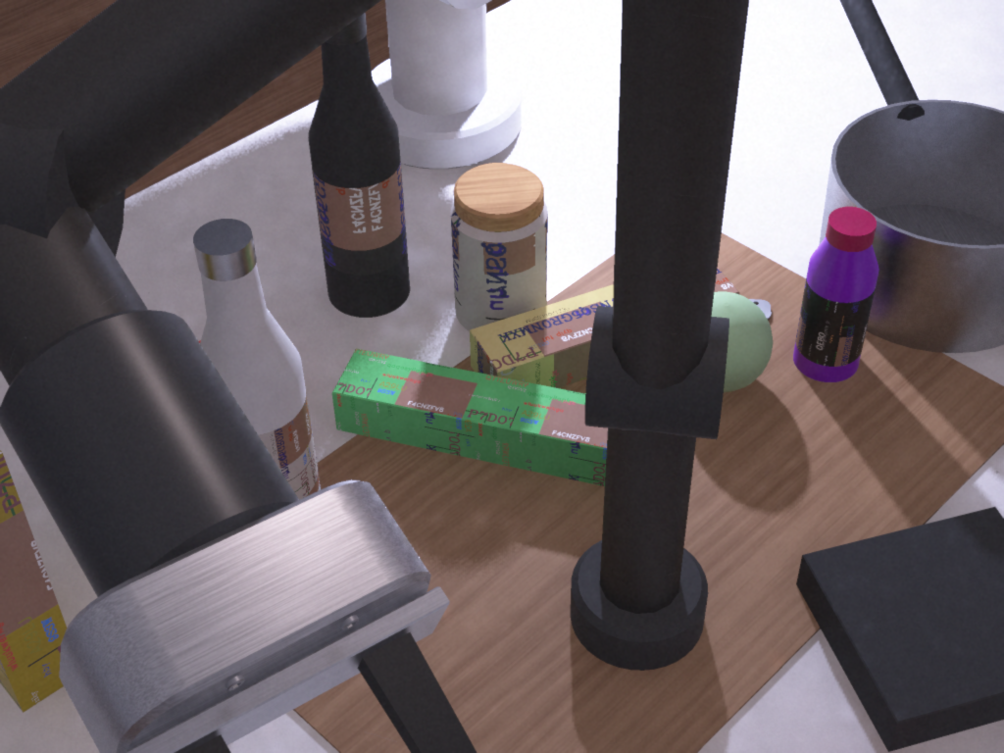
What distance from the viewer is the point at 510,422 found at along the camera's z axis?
926 millimetres

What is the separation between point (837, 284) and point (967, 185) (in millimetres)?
231

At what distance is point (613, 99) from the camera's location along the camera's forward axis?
1249 millimetres

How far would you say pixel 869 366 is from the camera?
1009 mm

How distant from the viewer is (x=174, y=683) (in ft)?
1.171

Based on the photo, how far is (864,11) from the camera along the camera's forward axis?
1.125 meters

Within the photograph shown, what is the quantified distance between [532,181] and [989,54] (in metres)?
0.535

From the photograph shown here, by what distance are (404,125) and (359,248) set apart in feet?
0.624

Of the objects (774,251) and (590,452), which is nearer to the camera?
(590,452)

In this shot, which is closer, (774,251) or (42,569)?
(42,569)

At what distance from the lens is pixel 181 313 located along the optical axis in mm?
1061

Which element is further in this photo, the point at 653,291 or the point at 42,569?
the point at 42,569

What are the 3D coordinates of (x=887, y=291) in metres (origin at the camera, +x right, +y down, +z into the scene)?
(0.261, -0.057, 0.999)

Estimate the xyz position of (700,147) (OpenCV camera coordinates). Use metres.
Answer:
(0.075, -0.087, 0.560)

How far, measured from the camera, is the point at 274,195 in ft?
3.804

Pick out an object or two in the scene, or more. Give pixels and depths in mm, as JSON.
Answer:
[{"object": "box", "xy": [917, 624], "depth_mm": 819}]

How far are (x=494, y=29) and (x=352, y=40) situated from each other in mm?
436

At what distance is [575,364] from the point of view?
98.8 centimetres
